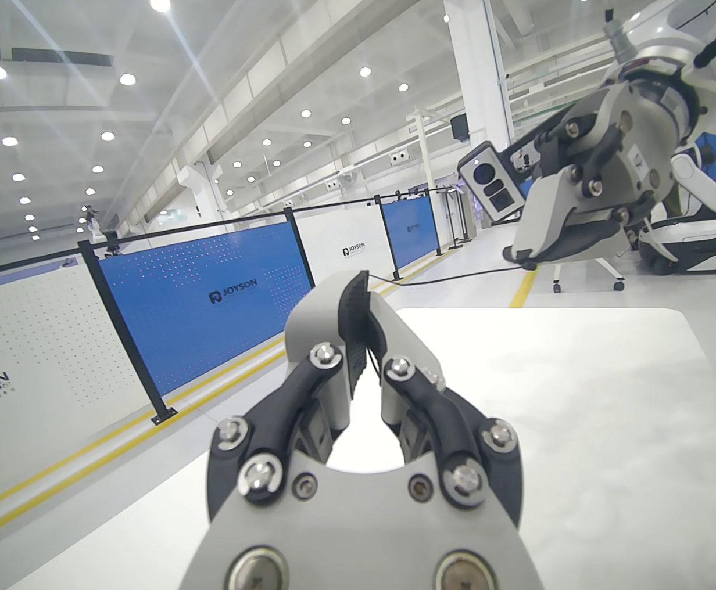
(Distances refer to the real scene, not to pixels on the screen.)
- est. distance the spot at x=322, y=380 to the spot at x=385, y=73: 546.2cm
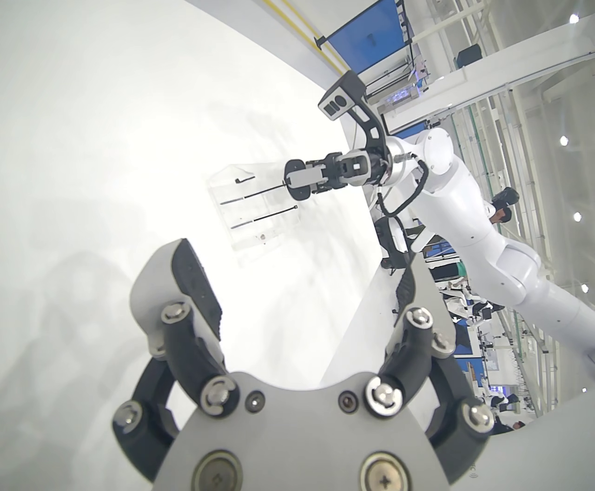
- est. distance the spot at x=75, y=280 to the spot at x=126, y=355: 6.2cm
